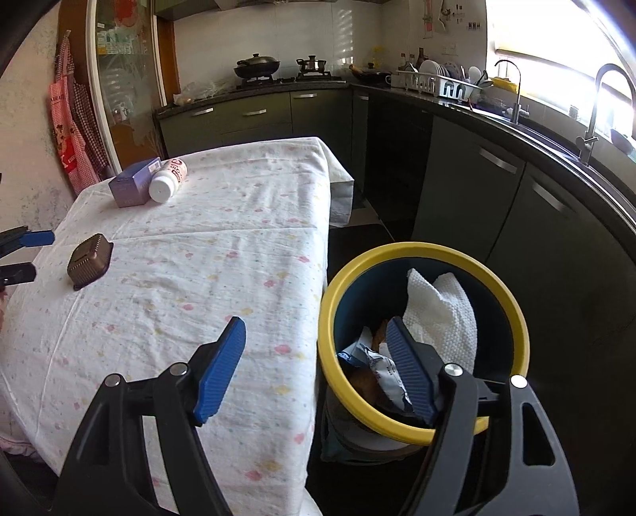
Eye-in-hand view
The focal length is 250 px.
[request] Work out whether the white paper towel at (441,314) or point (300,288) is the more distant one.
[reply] The white paper towel at (441,314).
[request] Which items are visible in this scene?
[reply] The visible items include a table with a patterned cloth, a white bottle, a purple box, a small brown object, a bin, cookware, a dish rack and two taps.
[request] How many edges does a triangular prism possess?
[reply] Nine edges
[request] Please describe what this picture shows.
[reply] The picture shows a kitchen with dark cabinets, in which black gripper jaws with blue pads are positioned near a cloth-covered table and an open waste bin.
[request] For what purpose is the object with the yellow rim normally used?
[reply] Holding discarded waste
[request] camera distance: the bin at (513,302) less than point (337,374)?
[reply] No.
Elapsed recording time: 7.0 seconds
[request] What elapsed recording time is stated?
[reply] The stated elapsed recording time is 7.0 seconds.
